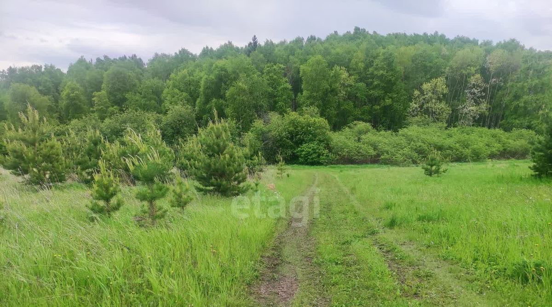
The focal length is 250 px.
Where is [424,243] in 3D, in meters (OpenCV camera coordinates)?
(3.64, 2.20, 6.11)

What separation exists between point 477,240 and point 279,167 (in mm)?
14378

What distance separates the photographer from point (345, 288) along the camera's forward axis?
4.50 metres

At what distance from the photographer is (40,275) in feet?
14.6

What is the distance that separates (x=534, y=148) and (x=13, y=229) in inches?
810

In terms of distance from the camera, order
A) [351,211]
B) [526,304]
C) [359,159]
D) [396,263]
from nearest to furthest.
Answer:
1. [526,304]
2. [396,263]
3. [351,211]
4. [359,159]

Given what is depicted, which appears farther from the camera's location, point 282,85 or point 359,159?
point 282,85

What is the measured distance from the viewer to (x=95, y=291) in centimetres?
402

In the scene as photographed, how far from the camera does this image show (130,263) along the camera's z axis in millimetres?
4770

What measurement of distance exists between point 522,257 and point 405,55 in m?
69.0

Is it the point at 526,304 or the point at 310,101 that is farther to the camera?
the point at 310,101

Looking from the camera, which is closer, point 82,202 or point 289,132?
point 82,202

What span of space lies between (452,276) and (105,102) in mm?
82326

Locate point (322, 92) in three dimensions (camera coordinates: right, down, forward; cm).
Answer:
(1071, -1407, 5778)

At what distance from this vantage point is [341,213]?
9.56m

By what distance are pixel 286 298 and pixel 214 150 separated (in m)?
7.57

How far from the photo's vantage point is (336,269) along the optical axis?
16.9 feet

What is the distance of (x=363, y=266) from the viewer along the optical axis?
17.1ft

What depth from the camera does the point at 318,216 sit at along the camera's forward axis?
9.22 meters

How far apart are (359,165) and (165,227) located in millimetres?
32904

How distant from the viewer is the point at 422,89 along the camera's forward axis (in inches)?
2183

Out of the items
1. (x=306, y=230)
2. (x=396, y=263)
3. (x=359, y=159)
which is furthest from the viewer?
(x=359, y=159)

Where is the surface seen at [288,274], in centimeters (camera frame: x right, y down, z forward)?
(25, 250, 517)
